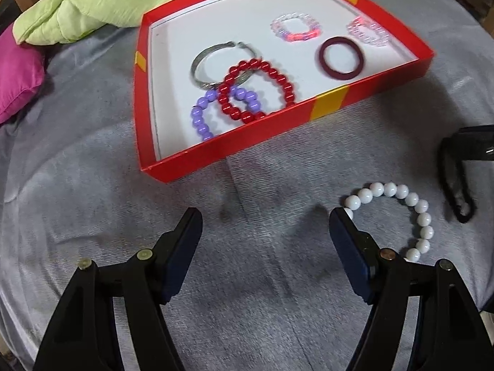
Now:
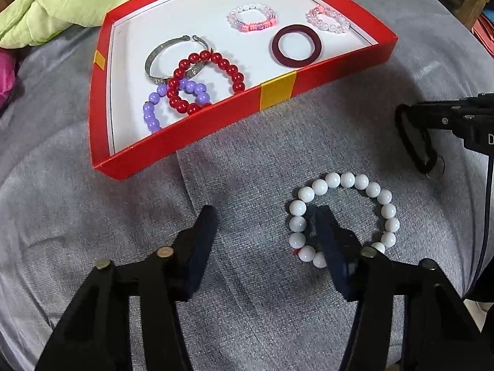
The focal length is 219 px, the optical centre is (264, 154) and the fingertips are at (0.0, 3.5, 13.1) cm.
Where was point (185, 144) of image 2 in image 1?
[236, 150]
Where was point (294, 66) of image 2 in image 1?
[341, 78]
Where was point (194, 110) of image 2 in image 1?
[249, 119]
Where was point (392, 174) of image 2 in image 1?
[430, 185]
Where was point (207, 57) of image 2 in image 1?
[256, 65]
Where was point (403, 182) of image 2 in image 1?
[439, 193]
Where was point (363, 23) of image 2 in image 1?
[402, 37]
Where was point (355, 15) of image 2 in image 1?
[393, 29]
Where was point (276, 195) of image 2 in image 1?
[326, 203]
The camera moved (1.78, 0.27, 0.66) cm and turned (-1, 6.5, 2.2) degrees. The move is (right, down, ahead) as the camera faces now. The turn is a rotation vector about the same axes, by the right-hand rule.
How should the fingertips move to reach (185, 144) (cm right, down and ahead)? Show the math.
Same point in image 1: (236, 150)
Lens distortion: too large to triangulate
Estimated depth ≈ 14.3 cm
Right of the camera ≈ -5.4 cm
Down from the camera ≈ -0.7 cm
Offset = (right, down, depth) - fingertips = (-5.4, -0.7, 14.3) - (0.0, 3.5, 13.1) = (-5.4, -4.2, 1.2) cm
If I closed now, would that point be between the fingertips? no
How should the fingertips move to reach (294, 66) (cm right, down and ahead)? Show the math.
Same point in image 1: (341, 78)
Lens distortion: too large to triangulate
Estimated depth ≈ 16.5 cm
Right of the camera ≈ 2.5 cm
Down from the camera ≈ -7.1 cm
Offset = (right, down, depth) - fingertips = (2.5, -7.1, 16.5) - (0.0, 3.5, 13.1) = (2.5, -10.6, 3.4) cm
If I closed now, would that point be between the fingertips? no
